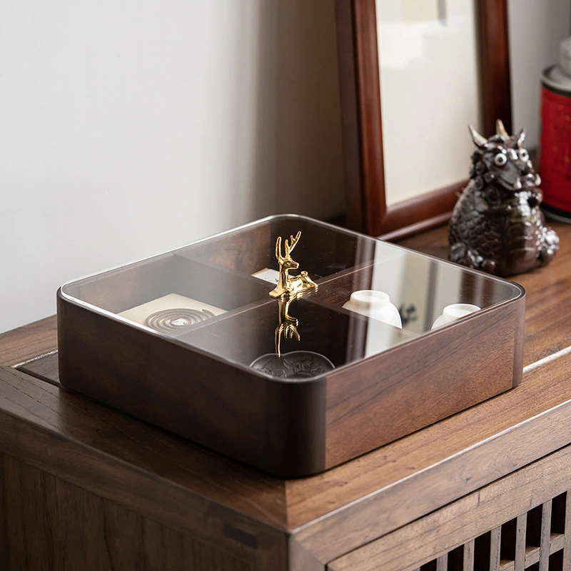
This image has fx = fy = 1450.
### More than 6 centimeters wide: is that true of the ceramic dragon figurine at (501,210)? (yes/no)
Yes

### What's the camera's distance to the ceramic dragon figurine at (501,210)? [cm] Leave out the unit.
131.0

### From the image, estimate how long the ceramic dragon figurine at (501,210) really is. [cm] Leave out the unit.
14.2

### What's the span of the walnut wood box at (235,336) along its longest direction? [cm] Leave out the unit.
33.6

